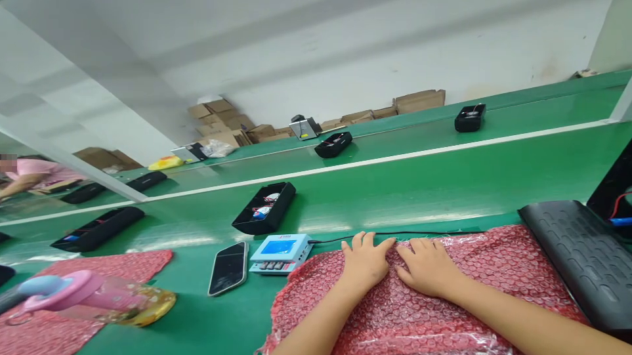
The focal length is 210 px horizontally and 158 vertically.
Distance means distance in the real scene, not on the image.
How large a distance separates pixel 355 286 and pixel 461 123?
33.27 inches

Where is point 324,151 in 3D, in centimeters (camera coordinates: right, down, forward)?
(4.8, -15.3, 101.1)

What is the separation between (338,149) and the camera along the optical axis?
3.313ft

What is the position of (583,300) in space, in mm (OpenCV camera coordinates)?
(296, 187, 138)

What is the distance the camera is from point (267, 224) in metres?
0.600

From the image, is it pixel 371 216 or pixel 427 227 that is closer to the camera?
pixel 427 227

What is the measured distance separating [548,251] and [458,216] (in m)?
0.171

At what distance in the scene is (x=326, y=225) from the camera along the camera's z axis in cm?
54.3

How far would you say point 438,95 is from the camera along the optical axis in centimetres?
252.4

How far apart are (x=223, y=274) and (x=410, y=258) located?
424 millimetres

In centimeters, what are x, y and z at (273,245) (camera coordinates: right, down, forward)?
(-8.3, 19.4, 48.4)

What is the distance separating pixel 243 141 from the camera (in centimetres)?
358.1

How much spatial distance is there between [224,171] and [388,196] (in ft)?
5.356

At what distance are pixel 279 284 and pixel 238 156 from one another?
1519 millimetres

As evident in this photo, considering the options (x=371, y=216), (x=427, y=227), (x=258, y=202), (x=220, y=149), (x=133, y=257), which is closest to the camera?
(x=427, y=227)

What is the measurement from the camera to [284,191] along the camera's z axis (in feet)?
2.363

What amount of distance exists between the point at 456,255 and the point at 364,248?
0.535 ft

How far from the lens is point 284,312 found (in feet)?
1.190

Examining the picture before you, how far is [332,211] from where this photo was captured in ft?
1.983

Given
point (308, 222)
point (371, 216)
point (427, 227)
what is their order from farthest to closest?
point (308, 222) > point (371, 216) > point (427, 227)

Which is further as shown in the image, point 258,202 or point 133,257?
point 133,257

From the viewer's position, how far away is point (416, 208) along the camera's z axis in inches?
17.64

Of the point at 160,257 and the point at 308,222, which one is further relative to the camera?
the point at 160,257
